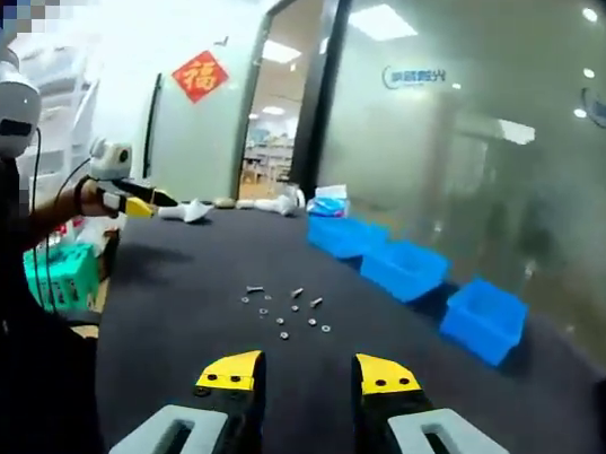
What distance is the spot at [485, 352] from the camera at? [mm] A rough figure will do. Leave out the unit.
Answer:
211
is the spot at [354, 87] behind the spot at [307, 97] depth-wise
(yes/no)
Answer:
no
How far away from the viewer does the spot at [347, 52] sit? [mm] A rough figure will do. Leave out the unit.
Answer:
822
